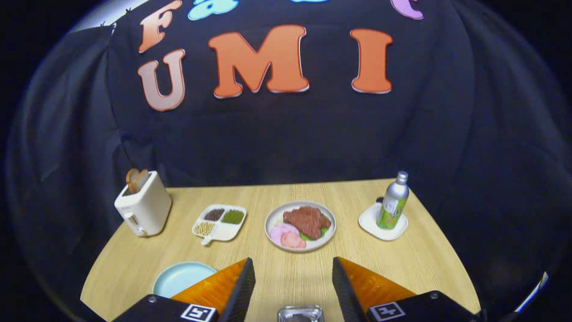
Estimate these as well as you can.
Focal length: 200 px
Prompt: I need the actual distance from the point at x=408, y=143 to the point at x=376, y=202, not the on-screen one.
Response: 12.6 in

Prompt: Please report the distance between the lens and the point at x=188, y=140.
Response: 32.3 in

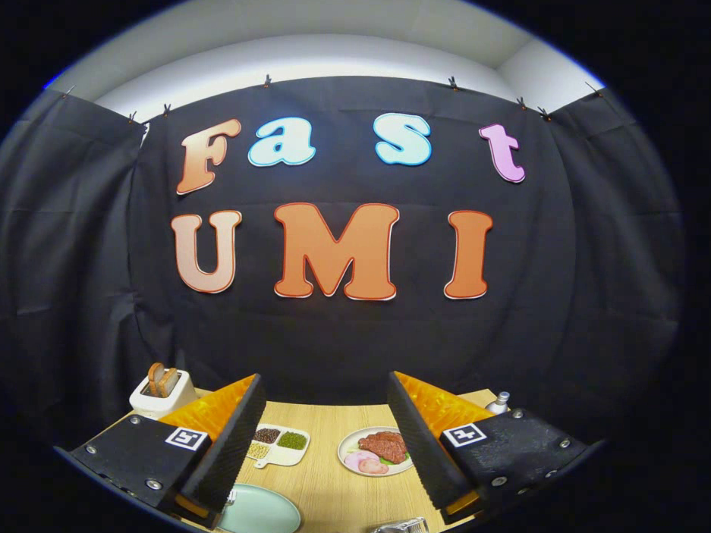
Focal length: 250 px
Prompt: I need the actual distance from the small bottle near x=500, y=402 to the point at x=202, y=161, not the on-screen one.
Response: 45.2 in

Prompt: Please report the distance between the lens and the point at x=385, y=328.
Response: 28.7 in

